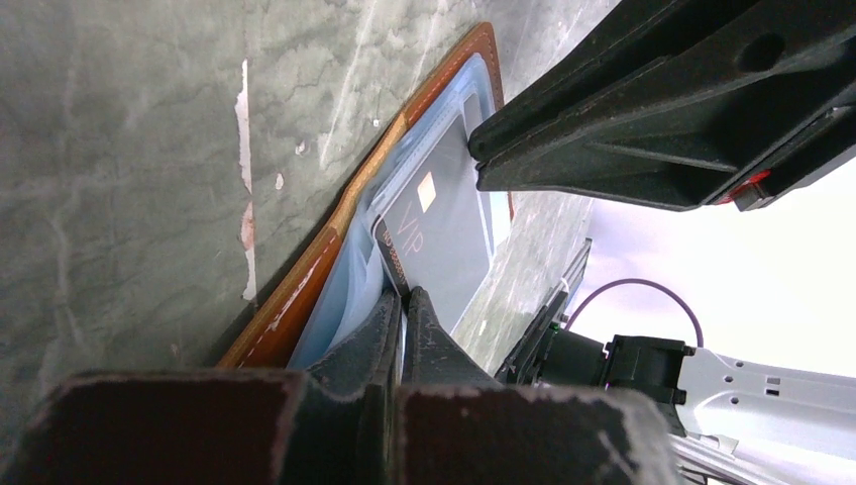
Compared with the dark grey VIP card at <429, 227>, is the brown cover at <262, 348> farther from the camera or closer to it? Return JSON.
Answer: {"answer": "closer"}
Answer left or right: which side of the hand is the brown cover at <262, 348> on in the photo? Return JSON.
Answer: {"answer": "left"}
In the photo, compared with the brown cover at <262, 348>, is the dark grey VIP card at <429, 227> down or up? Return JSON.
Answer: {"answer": "up"}
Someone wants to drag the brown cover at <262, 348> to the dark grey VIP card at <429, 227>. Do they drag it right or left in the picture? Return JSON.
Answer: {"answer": "right"}
